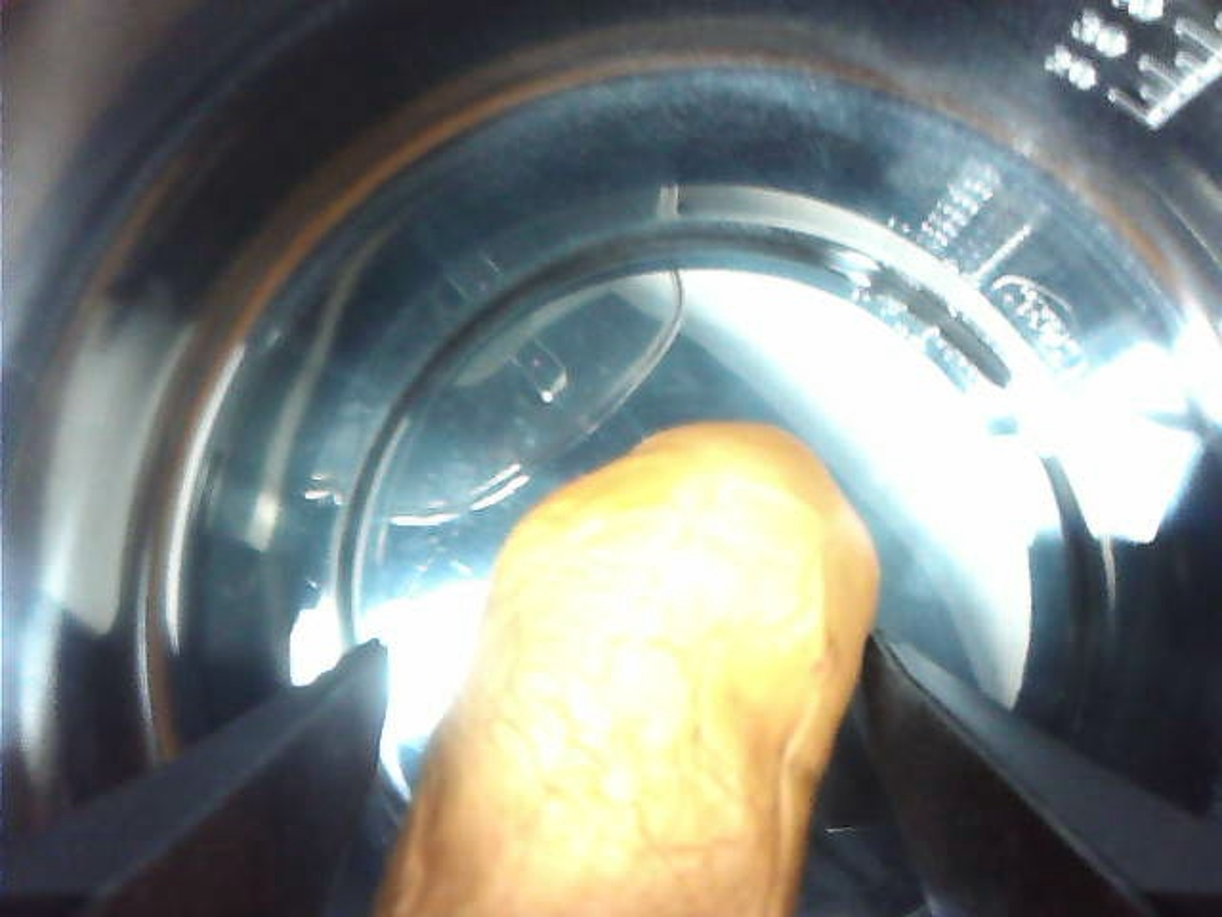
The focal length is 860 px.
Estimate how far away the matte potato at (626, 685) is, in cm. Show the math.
True span: about 4.0 cm
Opposite edges: (477, 644), (830, 742)
Span in the image = sqrt((830 - 477)^2 + (742 - 644)^2) = 366 px
Depth = focal length * true span / span in the image = 860 * 4.0 / 366 = 9.4 cm
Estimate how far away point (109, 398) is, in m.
0.134
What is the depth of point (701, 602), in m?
0.092
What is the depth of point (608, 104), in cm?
13.9
